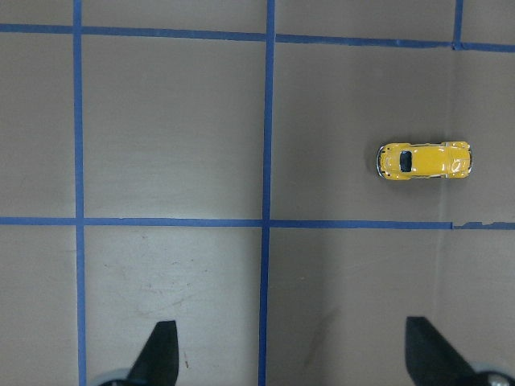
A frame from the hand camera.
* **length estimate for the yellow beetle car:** 11.9 centimetres
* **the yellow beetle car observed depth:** 46.1 centimetres
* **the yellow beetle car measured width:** 4.3 centimetres
